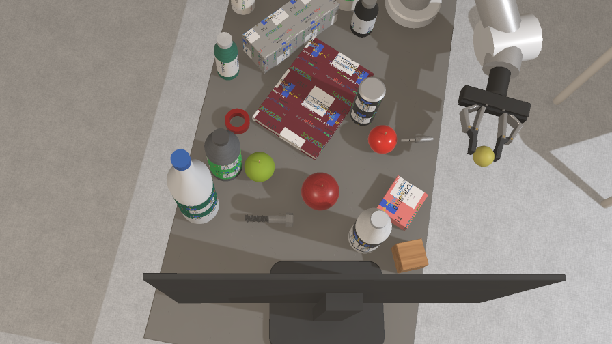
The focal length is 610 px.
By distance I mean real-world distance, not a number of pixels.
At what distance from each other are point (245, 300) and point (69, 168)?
111.5 cm

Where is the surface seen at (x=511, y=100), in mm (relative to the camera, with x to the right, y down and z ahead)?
(395, -137, 1181)

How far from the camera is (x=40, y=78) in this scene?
2.005 meters

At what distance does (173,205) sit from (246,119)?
73.5 cm

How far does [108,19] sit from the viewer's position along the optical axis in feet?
6.838

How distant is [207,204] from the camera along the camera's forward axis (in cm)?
111.1

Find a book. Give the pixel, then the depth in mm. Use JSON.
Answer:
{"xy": [312, 97], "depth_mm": 1296}

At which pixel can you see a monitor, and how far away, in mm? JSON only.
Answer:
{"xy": [337, 295], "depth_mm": 918}

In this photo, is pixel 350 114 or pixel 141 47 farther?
pixel 141 47

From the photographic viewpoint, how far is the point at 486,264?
192.1cm

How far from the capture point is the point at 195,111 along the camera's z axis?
2007 mm

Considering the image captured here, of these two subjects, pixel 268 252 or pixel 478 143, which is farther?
pixel 478 143

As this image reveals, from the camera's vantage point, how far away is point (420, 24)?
4.470ft

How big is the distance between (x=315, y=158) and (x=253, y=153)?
13.1 cm

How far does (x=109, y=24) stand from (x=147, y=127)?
0.402m

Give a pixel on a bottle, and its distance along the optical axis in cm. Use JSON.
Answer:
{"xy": [226, 56], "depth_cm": 121.9}

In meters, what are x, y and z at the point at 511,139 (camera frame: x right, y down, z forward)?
(0.388, -0.061, 1.162)

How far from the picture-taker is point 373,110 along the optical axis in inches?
48.31

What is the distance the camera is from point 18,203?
1.882m

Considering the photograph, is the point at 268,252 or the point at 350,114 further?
the point at 350,114
